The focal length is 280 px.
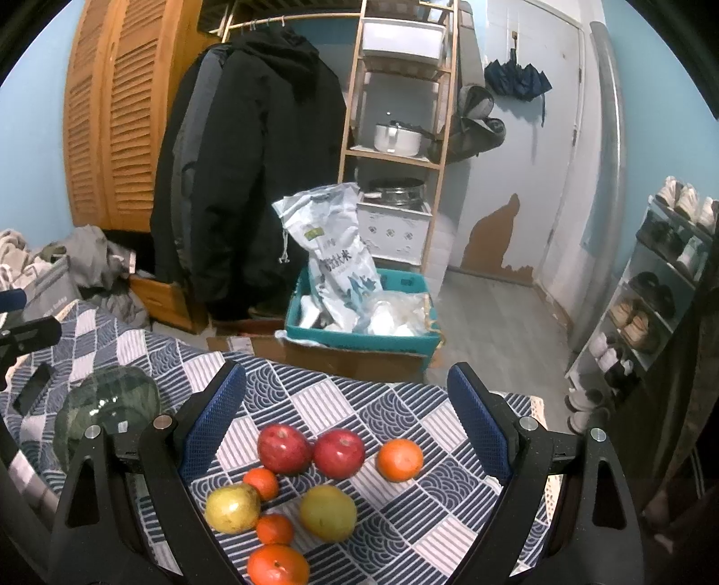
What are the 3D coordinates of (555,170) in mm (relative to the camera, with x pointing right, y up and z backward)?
(1260, 729, -1212)

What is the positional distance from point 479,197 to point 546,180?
1.568ft

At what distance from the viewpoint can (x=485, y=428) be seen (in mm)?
75

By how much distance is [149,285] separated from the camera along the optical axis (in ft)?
2.899

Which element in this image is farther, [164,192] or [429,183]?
[429,183]

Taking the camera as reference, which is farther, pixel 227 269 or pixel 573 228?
pixel 573 228

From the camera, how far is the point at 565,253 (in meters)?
1.318

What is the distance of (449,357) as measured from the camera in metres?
1.065

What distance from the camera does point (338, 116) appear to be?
790 mm

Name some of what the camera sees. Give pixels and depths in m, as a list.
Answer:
- orange (399, 459): 0.306 m

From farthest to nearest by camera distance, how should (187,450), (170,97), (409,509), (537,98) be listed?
(537,98)
(170,97)
(409,509)
(187,450)

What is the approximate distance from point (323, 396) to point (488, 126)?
81.0cm

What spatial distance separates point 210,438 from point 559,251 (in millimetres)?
1926

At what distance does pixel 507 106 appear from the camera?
1091 mm

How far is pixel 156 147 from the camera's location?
0.595 metres

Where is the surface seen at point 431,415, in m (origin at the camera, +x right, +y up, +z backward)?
(0.134, -0.200, -0.401)

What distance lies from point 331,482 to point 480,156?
62.94 inches

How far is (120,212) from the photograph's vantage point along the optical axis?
0.730 metres
